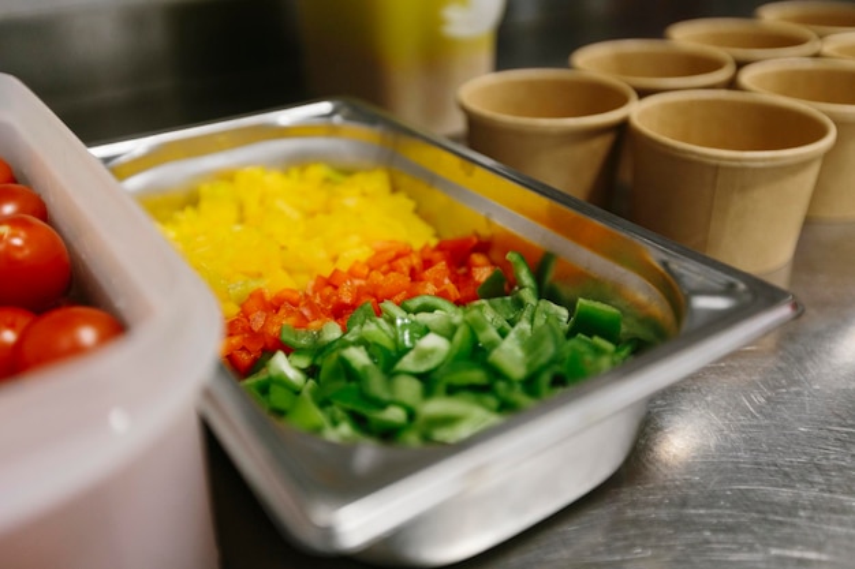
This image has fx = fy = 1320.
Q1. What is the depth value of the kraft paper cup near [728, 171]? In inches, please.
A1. That's 24.5 inches.

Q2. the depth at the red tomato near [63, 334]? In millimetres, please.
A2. 445 millimetres, roughly.

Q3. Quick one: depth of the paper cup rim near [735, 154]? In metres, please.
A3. The paper cup rim near [735, 154] sits about 0.618 metres away.

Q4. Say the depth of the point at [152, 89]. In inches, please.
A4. The depth is 33.5 inches.

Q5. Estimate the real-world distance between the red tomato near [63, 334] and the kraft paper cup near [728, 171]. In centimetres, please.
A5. It's about 32.7 centimetres.

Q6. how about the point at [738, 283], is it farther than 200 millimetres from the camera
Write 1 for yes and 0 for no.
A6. 1

